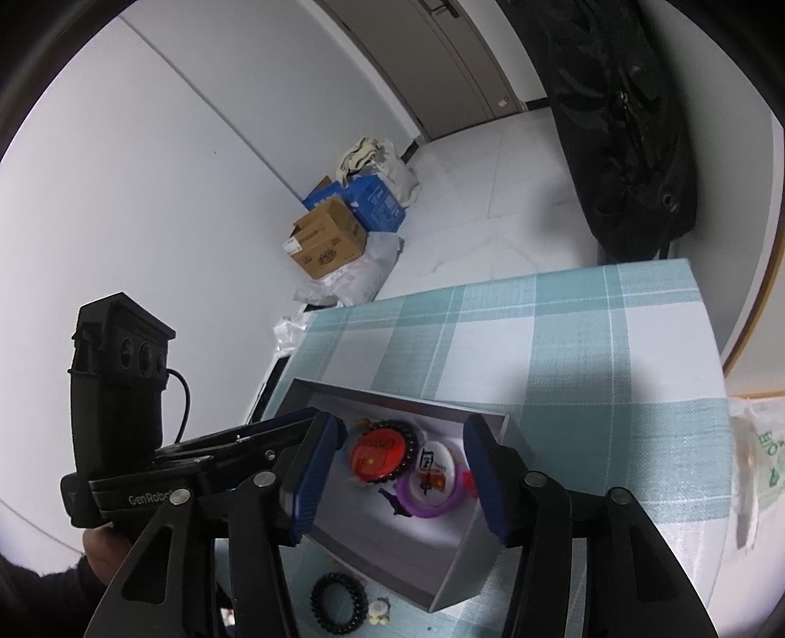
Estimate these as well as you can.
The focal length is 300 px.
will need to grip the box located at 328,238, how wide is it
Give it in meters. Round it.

My estimate is 0.29 m.

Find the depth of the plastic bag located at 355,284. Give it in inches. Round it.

About 42 in from the camera.

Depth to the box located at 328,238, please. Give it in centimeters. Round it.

I'd say 106 cm.

